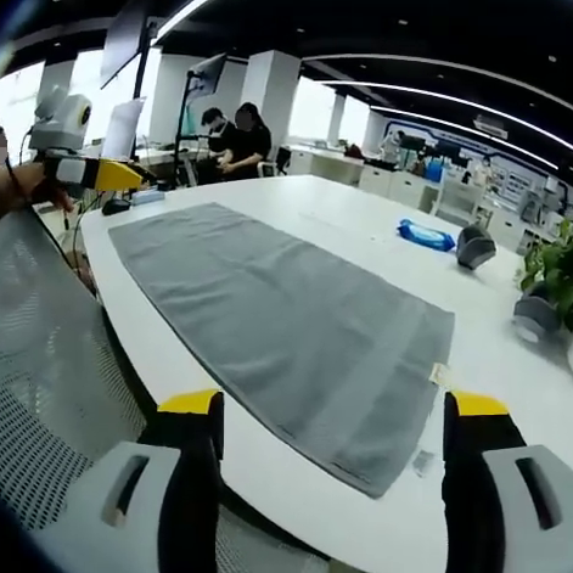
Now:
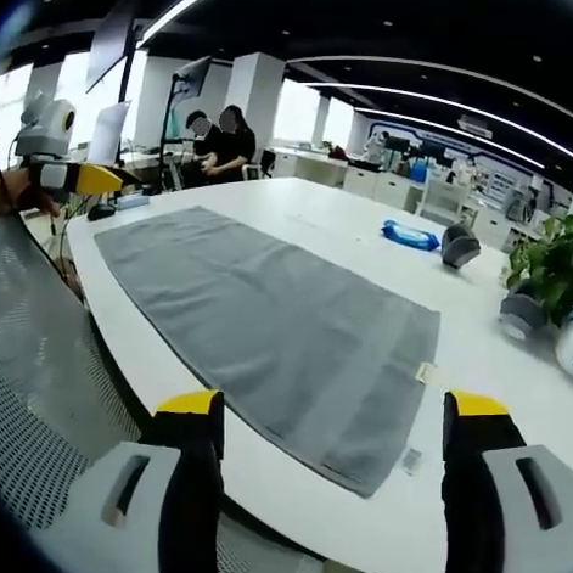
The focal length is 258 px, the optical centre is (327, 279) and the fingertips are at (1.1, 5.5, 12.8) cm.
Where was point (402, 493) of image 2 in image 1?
[412, 494]
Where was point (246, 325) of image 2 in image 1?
[260, 322]
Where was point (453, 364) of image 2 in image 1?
[466, 366]
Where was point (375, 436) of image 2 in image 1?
[386, 436]
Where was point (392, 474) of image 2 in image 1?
[402, 475]
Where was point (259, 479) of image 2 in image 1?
[270, 478]
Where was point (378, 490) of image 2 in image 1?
[388, 491]
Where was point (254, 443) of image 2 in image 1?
[266, 441]
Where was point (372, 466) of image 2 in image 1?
[382, 467]
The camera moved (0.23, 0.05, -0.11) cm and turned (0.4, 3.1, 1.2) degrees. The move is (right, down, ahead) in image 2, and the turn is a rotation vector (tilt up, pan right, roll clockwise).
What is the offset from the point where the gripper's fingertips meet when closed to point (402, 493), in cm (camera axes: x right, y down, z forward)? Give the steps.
In image 1: (412, 494)
Lens distortion: too large to triangulate
Depth ≈ 16.1 cm
Right of the camera ≈ 6.6 cm
Down from the camera ≈ 19.0 cm
Offset = (right, down, depth) - fingertips = (6.6, 19.0, 16.1) - (1.1, 5.5, 12.8) = (5.5, 13.5, 3.3) cm
Between the fingers? no
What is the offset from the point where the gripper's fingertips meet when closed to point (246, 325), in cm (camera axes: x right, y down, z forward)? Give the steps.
In image 1: (260, 322)
Lens distortion: small
Corrected for the turn = (260, 322) rotated by (-0.4, -3.1, -1.2) degrees = (246, 326)
Parallax in y = 326 - 325 = 1 px, too small to triangulate
Depth ≈ 31.4 cm
Right of the camera ≈ -10.4 cm
Down from the camera ≈ 5.9 cm
Offset = (right, down, depth) - fingertips = (-10.4, 5.9, 31.4) - (1.1, 5.5, 12.8) = (-11.5, 0.4, 18.6) cm
Between the fingers? no
